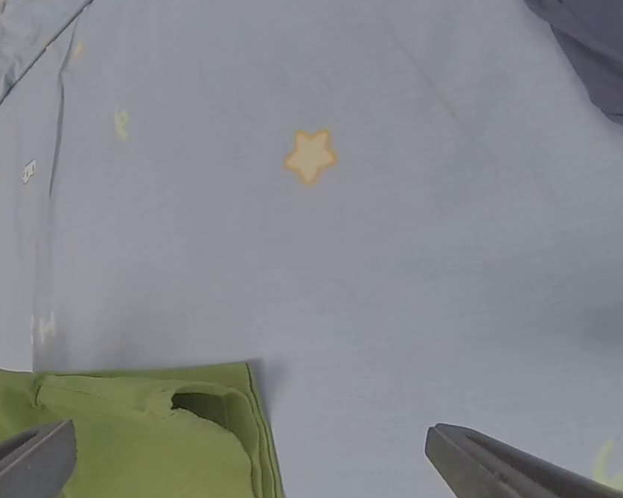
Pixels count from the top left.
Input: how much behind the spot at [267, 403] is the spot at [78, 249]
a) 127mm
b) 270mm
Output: a
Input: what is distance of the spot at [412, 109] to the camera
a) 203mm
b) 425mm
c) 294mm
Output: a
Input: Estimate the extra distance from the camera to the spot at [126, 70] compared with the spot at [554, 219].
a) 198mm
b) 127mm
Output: a
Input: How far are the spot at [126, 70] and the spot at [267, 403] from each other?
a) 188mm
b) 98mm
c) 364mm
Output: c
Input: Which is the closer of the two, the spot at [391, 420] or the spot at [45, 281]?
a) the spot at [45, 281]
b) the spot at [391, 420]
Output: b
